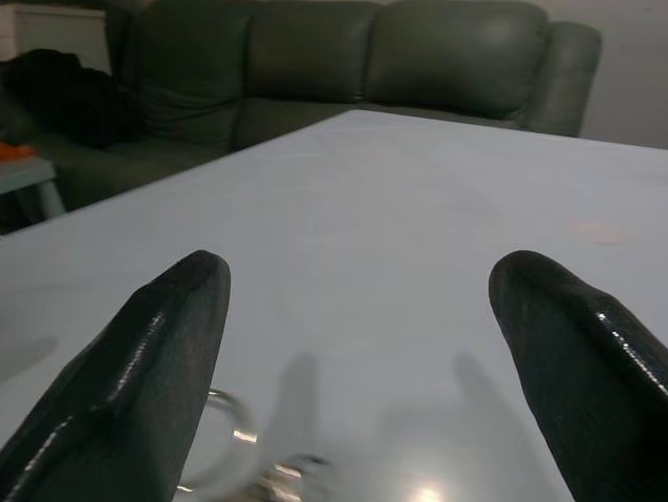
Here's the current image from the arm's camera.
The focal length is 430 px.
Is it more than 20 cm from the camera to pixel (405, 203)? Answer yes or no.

Yes

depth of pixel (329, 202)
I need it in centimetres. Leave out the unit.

39.2

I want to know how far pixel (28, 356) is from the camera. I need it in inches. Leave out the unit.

7.8

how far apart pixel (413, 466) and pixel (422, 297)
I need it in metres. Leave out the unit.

0.115

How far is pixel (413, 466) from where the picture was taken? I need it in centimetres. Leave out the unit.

15.9

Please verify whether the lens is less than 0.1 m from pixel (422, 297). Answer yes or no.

No

